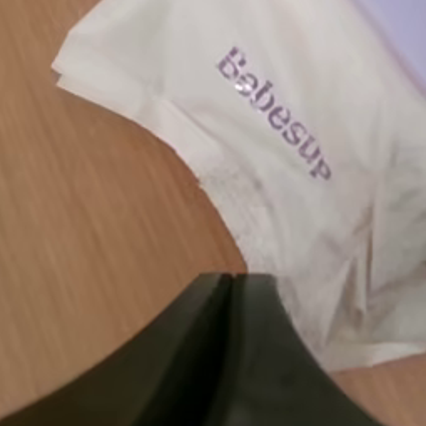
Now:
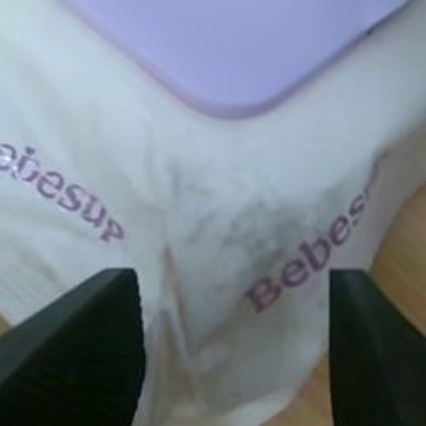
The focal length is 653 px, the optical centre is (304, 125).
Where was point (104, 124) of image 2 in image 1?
[341, 86]
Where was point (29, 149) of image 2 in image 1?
[268, 83]
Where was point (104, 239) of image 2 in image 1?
[312, 175]
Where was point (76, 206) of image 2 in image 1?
[295, 141]
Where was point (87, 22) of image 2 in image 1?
out of view
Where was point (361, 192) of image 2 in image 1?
out of view
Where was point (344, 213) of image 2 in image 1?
out of view
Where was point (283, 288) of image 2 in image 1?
out of view
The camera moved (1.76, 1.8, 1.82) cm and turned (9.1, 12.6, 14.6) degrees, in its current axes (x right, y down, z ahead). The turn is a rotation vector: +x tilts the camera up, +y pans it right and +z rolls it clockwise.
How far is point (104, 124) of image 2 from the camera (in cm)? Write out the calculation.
In image 1: (341, 86)
Lens distortion: small
Corrected for the turn = (341, 86) rotated by (-9.1, -12.6, -14.6) degrees = (200, 200)
Parallax in x = 200 − 104 = 96 px
Pixels from centre = 200 − 304 = -104 px
Depth = (focal length × move right − pixels from centre × move ahead) / parallax = (653 × 1.76 − (-104) × 1.82) / 96 = (1149.28 − (-189.28)) / 96 = 1338.56 / 96 = 13.9 cm
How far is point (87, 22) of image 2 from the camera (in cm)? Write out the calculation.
In image 1: out of view, so can't triangulate
Depth ≈ 14.5 cm
